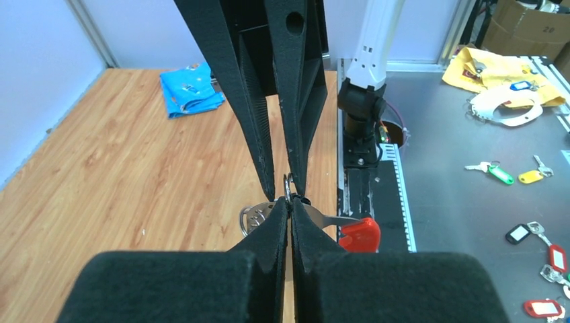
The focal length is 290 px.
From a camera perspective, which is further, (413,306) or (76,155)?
(76,155)

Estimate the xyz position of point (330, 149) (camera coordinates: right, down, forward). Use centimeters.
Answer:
(8.8, -3.2, 63.7)

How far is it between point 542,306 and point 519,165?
283 millimetres

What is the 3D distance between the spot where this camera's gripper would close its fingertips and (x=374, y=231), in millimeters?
63

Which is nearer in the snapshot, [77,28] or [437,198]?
[437,198]

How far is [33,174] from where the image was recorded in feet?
2.08

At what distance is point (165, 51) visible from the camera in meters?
0.89

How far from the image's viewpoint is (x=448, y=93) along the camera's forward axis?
2.416ft

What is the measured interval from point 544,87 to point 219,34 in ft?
2.90

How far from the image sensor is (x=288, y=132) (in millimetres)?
139

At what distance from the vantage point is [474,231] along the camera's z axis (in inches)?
19.72

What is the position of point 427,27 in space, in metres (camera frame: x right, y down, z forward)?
(0.361, -0.361, 0.758)

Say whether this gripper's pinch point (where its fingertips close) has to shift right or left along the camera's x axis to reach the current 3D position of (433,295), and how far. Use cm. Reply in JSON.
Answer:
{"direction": "right", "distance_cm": 1.6}

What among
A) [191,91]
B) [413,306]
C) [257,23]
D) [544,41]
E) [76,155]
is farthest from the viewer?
[544,41]

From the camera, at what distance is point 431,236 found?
1.635 feet

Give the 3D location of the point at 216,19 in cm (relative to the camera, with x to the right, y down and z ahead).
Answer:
(-3.3, -6.4, 12.7)

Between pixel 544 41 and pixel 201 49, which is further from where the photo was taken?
pixel 544 41

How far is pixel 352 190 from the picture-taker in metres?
0.57

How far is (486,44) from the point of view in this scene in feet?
5.74

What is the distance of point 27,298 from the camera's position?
0.47m

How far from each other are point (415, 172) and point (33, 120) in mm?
895

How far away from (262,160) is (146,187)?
53.8 cm

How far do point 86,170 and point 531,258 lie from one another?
871 mm

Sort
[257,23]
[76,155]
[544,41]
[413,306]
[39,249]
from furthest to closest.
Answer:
[544,41]
[76,155]
[39,249]
[257,23]
[413,306]

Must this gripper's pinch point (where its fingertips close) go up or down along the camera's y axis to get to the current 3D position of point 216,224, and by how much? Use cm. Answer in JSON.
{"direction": "down", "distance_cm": 9.2}

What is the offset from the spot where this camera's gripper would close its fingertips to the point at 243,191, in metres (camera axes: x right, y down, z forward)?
(-0.092, 0.035, 0.430)

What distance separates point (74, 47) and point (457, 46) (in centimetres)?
106.2
